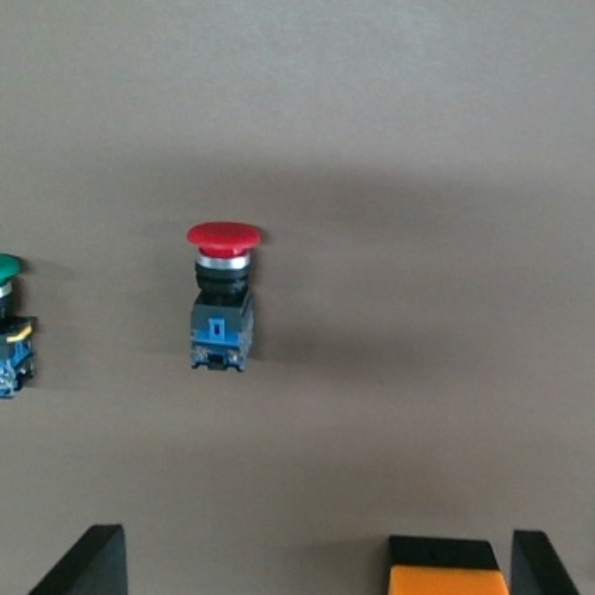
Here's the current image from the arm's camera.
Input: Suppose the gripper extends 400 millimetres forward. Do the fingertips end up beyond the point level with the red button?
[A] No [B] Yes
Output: B
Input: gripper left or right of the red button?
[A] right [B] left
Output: A
